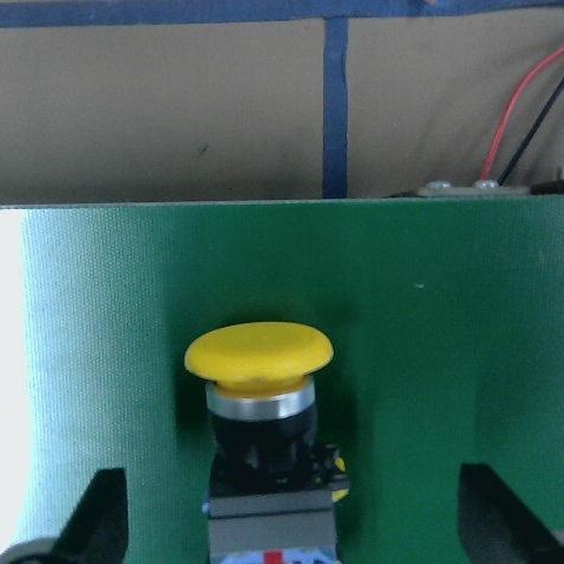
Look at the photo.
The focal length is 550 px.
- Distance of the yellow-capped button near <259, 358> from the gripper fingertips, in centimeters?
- roughly 4.1 cm
